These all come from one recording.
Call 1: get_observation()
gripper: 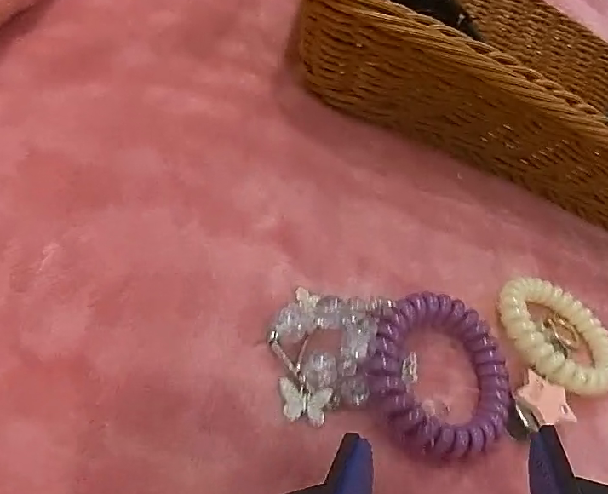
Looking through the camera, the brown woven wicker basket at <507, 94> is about 18 centimetres away.
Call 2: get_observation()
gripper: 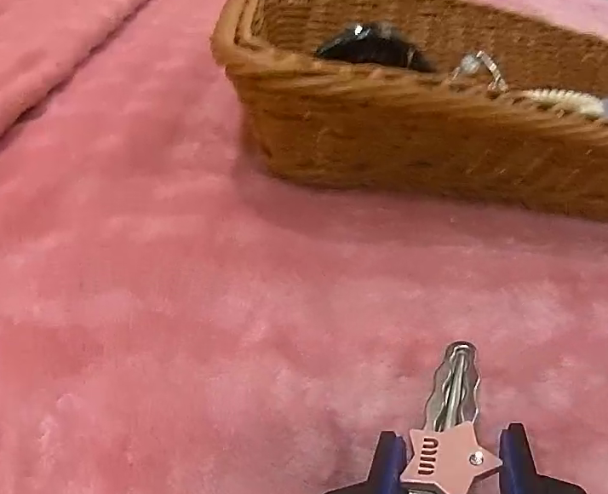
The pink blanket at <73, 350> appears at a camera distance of 14 centimetres.
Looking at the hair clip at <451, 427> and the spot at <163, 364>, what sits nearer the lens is the hair clip at <451, 427>.
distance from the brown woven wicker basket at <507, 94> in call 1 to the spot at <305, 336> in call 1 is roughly 12 centimetres
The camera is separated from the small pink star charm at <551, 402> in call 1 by 15 centimetres.
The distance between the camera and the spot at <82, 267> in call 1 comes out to 13 centimetres.
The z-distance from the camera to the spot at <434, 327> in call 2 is 16 centimetres.
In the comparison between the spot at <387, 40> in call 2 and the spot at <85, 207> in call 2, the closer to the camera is the spot at <85, 207> in call 2.
